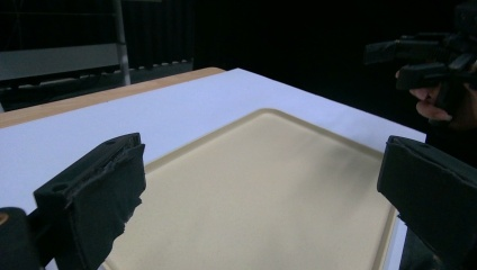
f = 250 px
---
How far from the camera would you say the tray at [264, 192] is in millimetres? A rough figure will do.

305 mm.

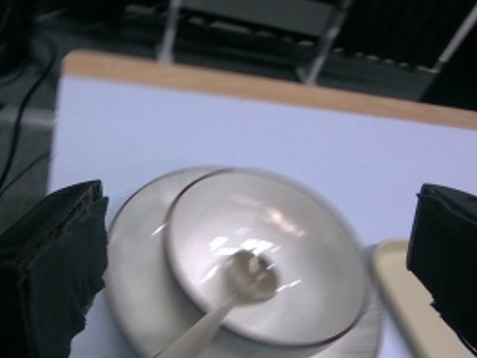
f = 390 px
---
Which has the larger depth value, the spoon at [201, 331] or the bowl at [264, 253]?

The bowl.

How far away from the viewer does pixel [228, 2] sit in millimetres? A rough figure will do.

1732 mm.

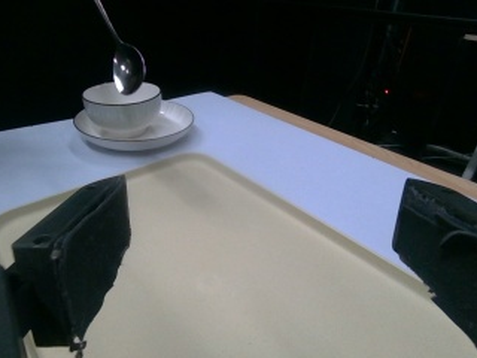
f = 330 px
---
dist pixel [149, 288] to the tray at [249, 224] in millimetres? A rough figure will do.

123 mm.

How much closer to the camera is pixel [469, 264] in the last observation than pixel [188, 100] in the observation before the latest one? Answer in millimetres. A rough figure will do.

362 mm.

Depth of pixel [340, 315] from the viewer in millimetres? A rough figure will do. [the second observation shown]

202 mm.

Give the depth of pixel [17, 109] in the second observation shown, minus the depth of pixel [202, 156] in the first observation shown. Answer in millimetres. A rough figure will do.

906 mm.

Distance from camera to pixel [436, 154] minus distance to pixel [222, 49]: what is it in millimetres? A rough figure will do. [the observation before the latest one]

-1563 mm.

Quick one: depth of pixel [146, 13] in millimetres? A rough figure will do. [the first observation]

2173 mm.

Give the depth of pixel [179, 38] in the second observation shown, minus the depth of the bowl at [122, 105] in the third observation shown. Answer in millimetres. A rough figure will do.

1582 mm.

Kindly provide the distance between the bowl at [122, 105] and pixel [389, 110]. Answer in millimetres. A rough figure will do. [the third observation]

1969 mm.

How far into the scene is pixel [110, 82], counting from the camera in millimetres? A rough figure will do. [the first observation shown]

2024 mm.

